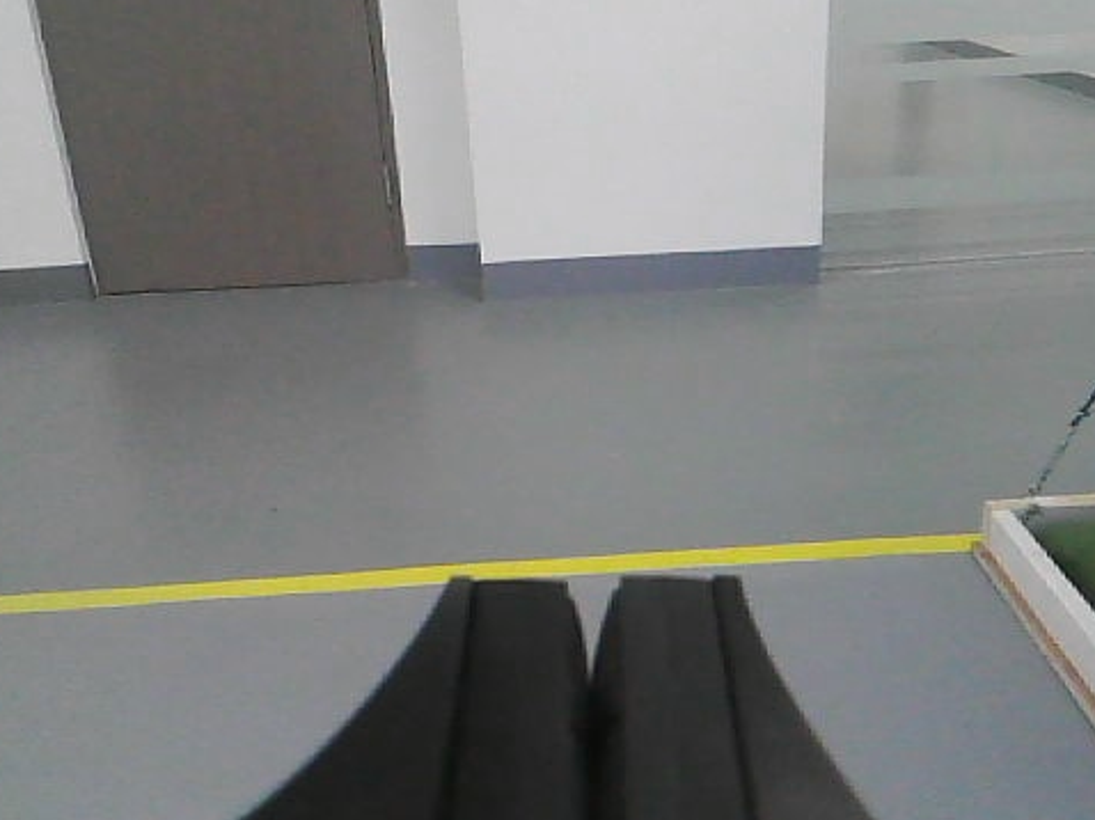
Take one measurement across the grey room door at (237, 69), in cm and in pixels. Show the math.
Real size ≈ 92.1 cm
Edge pixels: (53, 91), (383, 52)
Size in the image = √((383 − 53)² + (91 − 52)²) = 332 px
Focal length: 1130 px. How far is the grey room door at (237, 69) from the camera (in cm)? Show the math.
Distance = focal length × real size / size in the image = 1130 × 92.1 / 332 = 313.5 cm
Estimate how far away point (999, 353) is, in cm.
260.2
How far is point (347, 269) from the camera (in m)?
3.363
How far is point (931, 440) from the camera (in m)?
2.209
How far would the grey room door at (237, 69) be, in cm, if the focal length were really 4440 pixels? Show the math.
Distance = focal length × real size / size in the image = 4440 × 92.1 / 332 = 1231.7 cm
